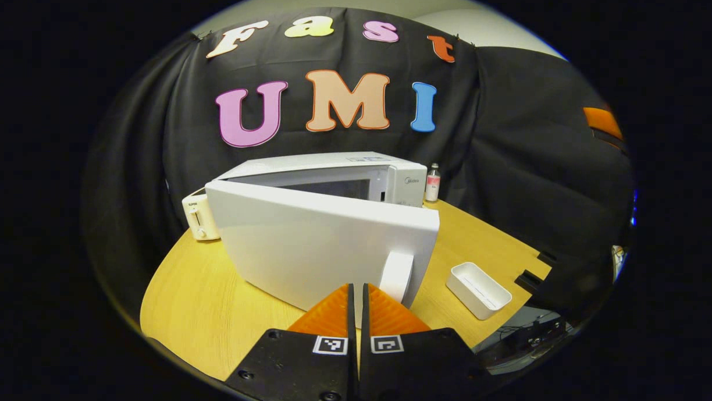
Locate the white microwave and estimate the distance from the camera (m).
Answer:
(334, 167), 0.304 m

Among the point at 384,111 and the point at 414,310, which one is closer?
the point at 414,310

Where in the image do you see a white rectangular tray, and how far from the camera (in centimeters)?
(479, 281), 29.8 centimeters

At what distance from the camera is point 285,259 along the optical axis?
0.20 metres

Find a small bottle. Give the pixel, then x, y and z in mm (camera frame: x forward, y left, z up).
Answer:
(432, 183), at (713, -312, 80)

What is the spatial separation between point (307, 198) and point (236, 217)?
0.394ft

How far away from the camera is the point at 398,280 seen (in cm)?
12.5

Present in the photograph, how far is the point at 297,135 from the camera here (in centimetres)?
62.4

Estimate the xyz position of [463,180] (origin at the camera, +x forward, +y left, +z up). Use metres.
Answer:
(0.944, -0.622, 0.139)

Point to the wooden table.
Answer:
(206, 290)

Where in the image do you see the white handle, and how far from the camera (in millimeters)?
(396, 276), 128 millimeters

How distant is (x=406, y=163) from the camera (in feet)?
1.14

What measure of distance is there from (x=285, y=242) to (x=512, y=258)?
56.7 centimetres

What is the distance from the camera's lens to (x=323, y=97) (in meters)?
0.59

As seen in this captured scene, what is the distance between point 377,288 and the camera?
126 millimetres

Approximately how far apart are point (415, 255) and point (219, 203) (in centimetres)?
25.3

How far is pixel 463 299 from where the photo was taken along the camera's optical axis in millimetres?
254

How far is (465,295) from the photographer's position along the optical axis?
250mm

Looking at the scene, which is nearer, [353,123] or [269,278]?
[269,278]

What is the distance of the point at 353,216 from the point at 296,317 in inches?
9.97

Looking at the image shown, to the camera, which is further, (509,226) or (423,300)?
(509,226)

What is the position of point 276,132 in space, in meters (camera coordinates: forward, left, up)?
(0.595, 0.292, 0.284)

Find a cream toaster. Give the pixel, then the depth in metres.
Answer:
(199,216), 0.398 metres
